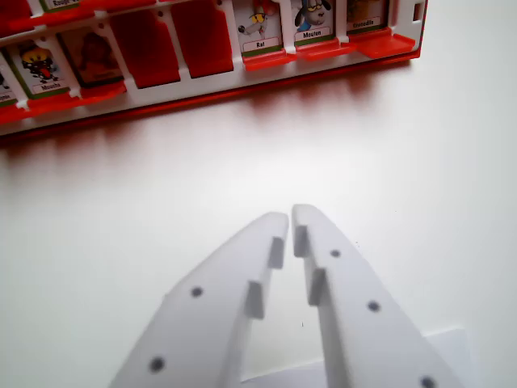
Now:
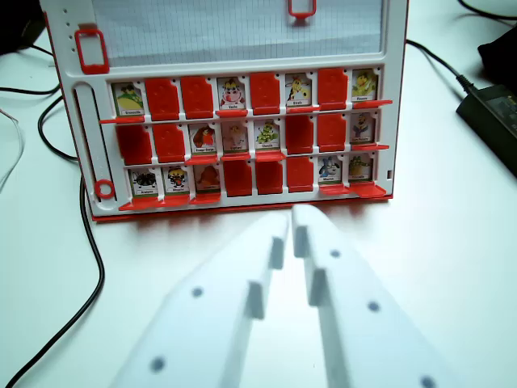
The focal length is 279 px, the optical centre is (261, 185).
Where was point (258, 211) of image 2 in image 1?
[199, 108]
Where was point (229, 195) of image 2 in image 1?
[140, 85]
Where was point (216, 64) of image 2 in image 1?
out of view
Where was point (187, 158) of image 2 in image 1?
[37, 19]
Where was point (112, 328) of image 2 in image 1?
[7, 311]
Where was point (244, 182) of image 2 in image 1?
[161, 56]
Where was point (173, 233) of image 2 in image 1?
[65, 159]
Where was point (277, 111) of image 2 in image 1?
out of view
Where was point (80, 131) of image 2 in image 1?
out of view
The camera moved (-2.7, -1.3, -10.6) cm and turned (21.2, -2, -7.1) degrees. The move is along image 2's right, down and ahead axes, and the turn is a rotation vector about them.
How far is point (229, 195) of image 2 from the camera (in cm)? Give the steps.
Same point in image 1: (140, 85)
Lens distortion: small
Without the rotation = (140, 85) rotated by (-21.2, 2, 7.1) degrees = (165, 180)
Shift in x = 165 - 229 = -64 px
Pixels from centre = 165 - 261 = -96 px
Depth = (focal length * move right - pixels from centre * move ahead) / shift = (279 * (-2.7) - (-96) * (-10.6)) / (-64) = (-753.3 - 1017.6) / (-64) = -1770.9 / (-64) = 27.7 cm
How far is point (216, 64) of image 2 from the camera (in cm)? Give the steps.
Same point in image 1: out of view, so can't triangulate
Depth ~ 24.8 cm
